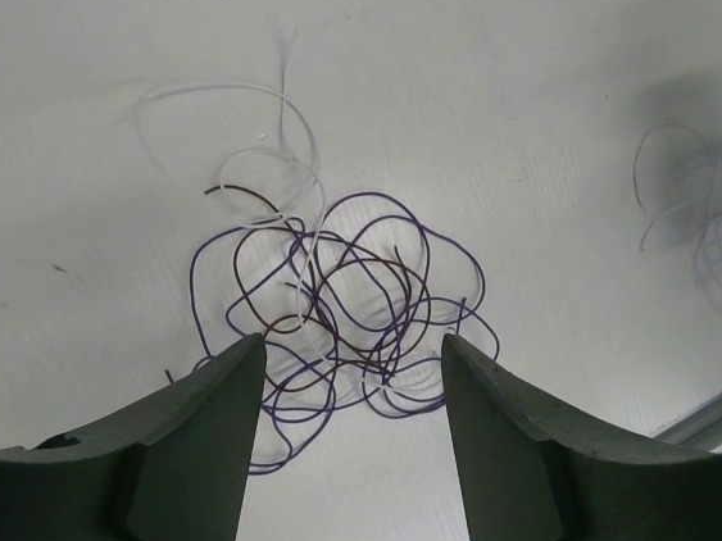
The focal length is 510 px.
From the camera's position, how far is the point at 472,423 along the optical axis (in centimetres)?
11.0

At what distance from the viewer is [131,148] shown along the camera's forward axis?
0.281m

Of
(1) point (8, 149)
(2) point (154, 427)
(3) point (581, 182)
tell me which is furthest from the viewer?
(3) point (581, 182)

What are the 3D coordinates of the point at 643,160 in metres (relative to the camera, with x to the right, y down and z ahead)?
(0.215, -0.083, 0.386)

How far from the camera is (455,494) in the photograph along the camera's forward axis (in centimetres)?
34.2

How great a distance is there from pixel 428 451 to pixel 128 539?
297 millimetres

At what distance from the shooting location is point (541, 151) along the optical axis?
1.178ft

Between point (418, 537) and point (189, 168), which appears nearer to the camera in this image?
point (189, 168)

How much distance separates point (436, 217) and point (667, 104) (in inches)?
8.56

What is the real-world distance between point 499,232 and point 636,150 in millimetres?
136

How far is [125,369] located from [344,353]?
0.421 ft

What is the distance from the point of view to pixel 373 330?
319mm

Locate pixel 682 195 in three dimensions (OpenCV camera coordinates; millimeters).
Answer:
(254, -59, 398)

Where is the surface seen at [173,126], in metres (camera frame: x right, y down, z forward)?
(-0.107, -0.082, 0.287)

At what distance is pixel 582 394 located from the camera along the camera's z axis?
37.2 cm

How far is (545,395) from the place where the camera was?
0.097 m

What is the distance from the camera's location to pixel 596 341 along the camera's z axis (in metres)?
0.375

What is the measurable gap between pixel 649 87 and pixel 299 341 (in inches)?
12.85

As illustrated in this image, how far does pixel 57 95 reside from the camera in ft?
0.885

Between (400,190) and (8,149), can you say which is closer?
(8,149)

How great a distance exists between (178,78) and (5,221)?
12.1cm

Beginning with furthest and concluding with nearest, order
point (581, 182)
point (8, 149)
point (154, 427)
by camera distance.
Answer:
point (581, 182)
point (8, 149)
point (154, 427)

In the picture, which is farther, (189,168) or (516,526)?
(189,168)
